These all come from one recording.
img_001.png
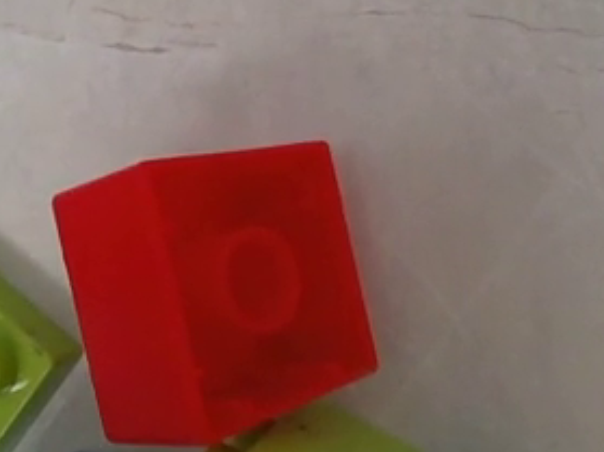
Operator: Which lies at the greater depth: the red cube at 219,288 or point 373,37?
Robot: point 373,37
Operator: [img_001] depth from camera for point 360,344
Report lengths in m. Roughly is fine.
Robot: 0.11
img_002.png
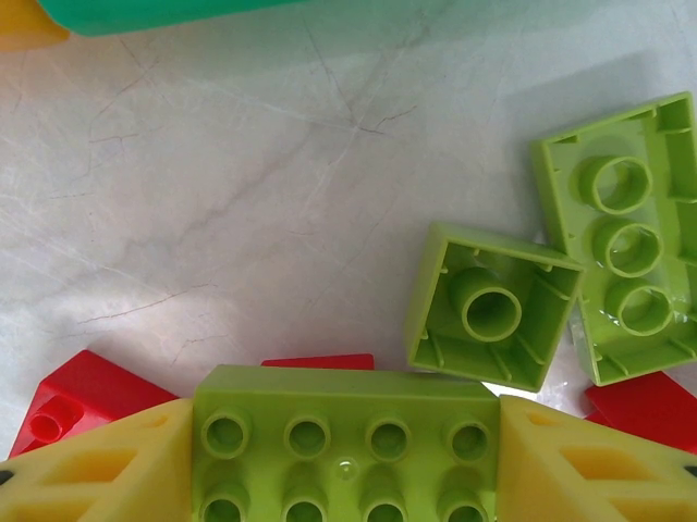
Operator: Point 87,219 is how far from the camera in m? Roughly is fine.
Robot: 0.12
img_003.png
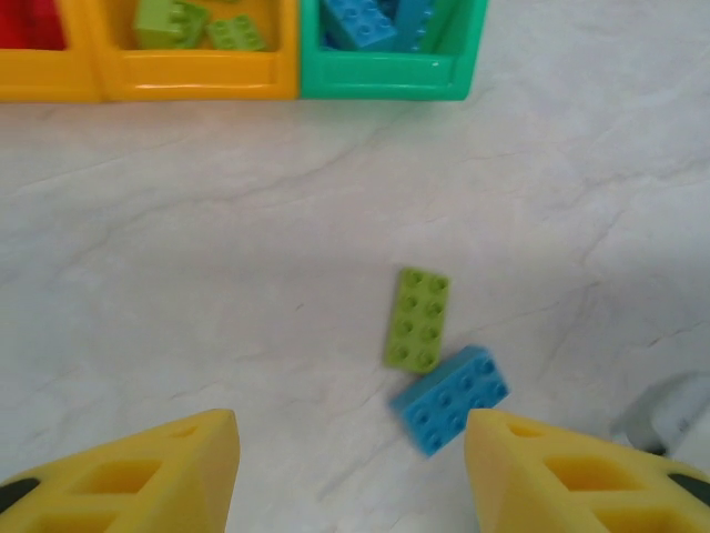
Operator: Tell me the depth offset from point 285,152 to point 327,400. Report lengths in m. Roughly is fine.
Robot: -0.05
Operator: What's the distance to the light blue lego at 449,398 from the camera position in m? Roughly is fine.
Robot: 0.24
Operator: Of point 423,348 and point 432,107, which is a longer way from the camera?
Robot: point 432,107
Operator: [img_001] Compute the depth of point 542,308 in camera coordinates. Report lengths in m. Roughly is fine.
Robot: 0.12
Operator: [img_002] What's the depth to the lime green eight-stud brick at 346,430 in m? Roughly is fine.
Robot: 0.08
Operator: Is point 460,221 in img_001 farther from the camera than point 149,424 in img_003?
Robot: No.
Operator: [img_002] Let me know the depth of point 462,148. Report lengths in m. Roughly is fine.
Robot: 0.11
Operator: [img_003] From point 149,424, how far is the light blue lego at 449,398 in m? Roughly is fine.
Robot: 0.17
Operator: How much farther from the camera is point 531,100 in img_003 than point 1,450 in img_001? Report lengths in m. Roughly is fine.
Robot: 0.22
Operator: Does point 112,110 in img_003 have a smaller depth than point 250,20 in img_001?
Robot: No.
